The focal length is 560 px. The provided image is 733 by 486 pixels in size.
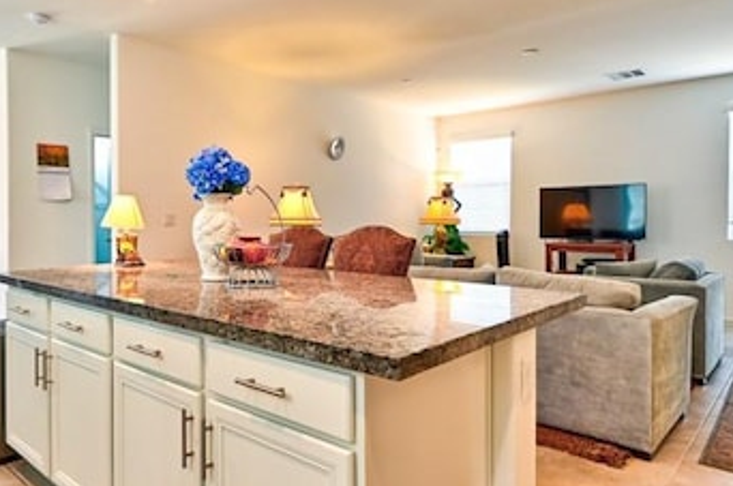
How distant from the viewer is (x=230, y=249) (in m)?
1.98

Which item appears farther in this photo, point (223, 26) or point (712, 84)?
point (712, 84)

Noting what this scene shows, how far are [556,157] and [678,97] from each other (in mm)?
1366

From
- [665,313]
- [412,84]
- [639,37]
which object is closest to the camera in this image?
[665,313]

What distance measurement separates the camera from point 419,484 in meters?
1.36

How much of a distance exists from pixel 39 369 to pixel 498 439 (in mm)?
1723

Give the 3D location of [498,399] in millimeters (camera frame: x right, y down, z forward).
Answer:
(334, 425, 1657)

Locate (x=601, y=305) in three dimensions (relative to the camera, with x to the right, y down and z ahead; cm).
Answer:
(113, 31, 318)

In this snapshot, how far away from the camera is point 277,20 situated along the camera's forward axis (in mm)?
4090

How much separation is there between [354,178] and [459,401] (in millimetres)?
5545

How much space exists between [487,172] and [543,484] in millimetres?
6026

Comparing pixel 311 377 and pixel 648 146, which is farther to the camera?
pixel 648 146

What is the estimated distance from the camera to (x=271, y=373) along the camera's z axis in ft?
4.24

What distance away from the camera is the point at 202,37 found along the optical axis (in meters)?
4.36

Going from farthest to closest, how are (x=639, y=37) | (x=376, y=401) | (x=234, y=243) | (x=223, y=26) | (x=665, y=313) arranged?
(x=639, y=37) > (x=223, y=26) > (x=665, y=313) > (x=234, y=243) > (x=376, y=401)

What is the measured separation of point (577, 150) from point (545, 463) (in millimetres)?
5489

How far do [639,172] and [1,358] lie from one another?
697cm

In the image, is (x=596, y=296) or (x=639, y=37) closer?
(x=596, y=296)

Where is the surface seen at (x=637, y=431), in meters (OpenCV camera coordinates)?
(1.22, 0.88, 2.99)

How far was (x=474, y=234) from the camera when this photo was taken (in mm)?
8376

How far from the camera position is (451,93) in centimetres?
702

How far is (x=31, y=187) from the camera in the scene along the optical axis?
4652mm

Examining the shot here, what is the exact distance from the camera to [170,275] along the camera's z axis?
2488 mm
